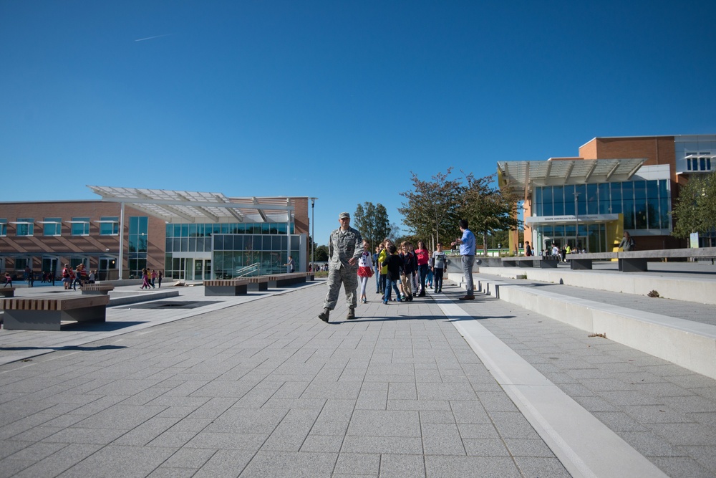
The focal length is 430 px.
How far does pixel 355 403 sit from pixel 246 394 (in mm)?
984

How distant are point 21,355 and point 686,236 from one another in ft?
163

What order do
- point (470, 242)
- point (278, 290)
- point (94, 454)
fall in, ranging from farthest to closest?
point (278, 290), point (470, 242), point (94, 454)

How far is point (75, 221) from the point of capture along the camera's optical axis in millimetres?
53375

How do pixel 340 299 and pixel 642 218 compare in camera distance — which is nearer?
pixel 340 299

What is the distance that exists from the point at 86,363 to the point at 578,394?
517 cm

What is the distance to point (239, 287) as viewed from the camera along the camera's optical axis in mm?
15633

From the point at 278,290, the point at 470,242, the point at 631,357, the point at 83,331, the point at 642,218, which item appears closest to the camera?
the point at 631,357

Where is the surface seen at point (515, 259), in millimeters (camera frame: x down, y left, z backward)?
(1105, -8665, -23625)

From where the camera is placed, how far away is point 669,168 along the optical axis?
4300 centimetres

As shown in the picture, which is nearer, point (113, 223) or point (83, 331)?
point (83, 331)

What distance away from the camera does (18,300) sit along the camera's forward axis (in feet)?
24.6

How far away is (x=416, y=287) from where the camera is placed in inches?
529

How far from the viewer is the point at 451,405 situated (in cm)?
339

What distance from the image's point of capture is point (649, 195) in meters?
43.1

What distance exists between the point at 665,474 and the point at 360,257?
6029 millimetres

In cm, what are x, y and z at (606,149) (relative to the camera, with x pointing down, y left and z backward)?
(-1000, -2772, -4788)

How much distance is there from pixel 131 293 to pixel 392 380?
60.9 feet

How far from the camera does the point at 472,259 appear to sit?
1017cm

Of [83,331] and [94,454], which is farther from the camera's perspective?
[83,331]

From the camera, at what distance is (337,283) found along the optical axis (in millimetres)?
8047

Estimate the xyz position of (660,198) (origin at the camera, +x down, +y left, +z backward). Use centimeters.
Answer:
(-409, -3034, -4297)

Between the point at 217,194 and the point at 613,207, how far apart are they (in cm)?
3903
